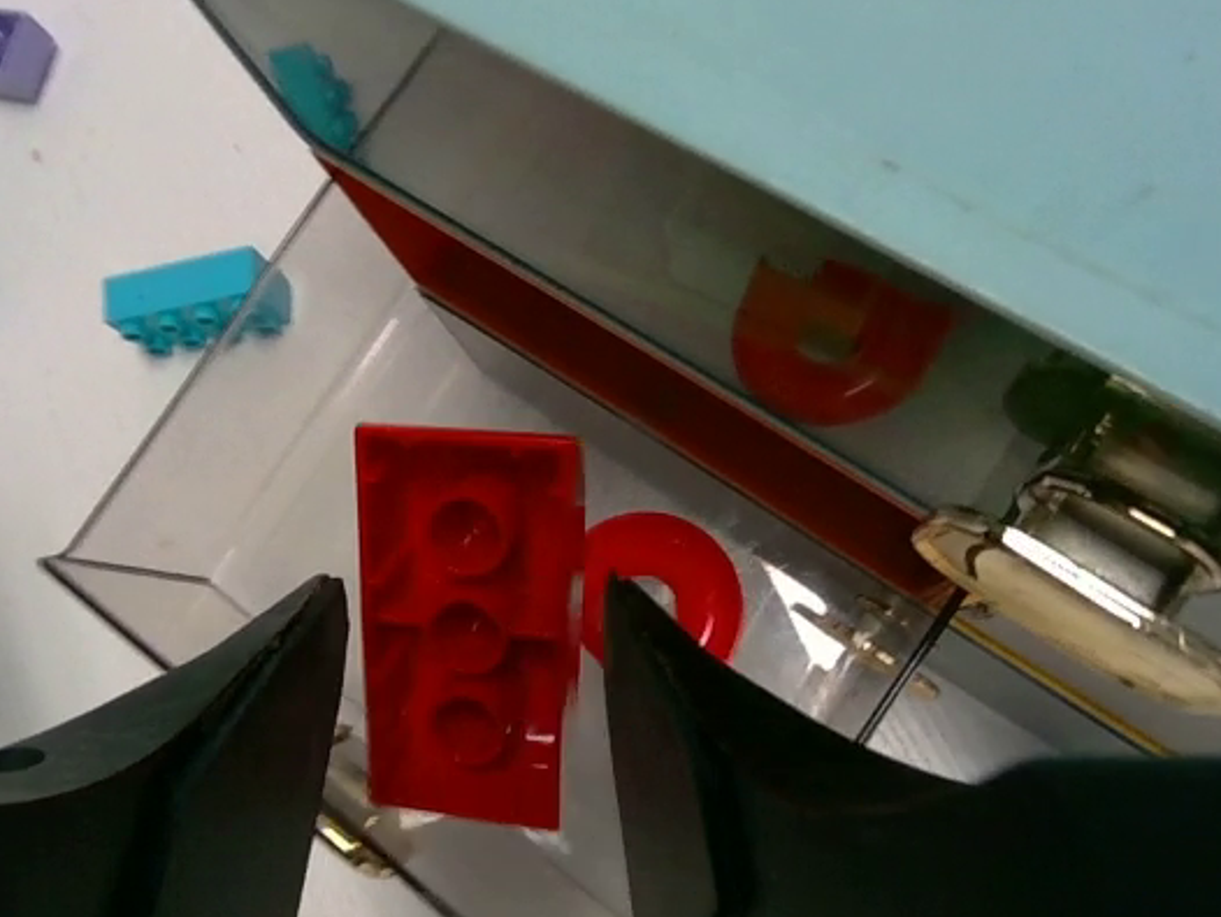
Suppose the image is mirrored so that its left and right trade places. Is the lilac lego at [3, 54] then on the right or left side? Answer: right
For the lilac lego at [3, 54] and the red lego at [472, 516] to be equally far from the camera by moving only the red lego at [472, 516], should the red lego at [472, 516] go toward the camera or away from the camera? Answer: away from the camera
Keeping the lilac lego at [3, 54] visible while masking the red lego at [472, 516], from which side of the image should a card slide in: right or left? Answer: right
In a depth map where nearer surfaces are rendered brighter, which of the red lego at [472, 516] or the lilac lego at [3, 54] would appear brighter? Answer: the red lego
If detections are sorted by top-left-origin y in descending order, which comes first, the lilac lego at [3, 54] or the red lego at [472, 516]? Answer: the red lego
